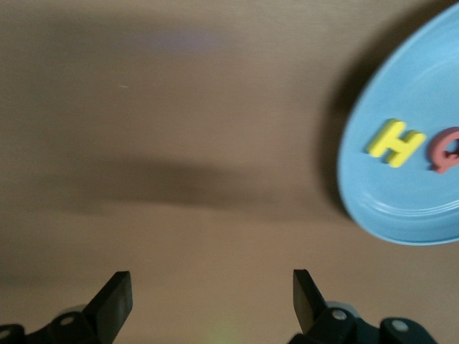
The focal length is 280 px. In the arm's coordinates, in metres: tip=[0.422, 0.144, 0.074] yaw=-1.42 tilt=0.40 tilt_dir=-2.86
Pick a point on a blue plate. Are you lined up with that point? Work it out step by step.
Blue plate: at (402, 208)
Spot straight below the gripper: (211, 199)
Offset right in the image ≈ 0.167 m
Offset up in the image ≈ -0.014 m
Image right, in the arm's axes = (cos(yaw), sin(yaw)) = (cos(-1.42), sin(-1.42)) = (0.150, -0.989)
Image up, in the arm's axes = (-sin(yaw), cos(yaw)) = (0.989, 0.150)
Move = offset right × image right + offset up × image up = 0.167 × (0.150, -0.989) + (-0.014) × (0.989, 0.150) = (0.011, -0.167) m
Target = tip + move = (0.422, 0.144) + (0.011, -0.167) = (0.433, -0.023) m
Distance to move = √(0.011² + (-0.167)²) = 0.167 m
Lined up (within 0.02 m)? 0.167 ≥ 0.02, so no
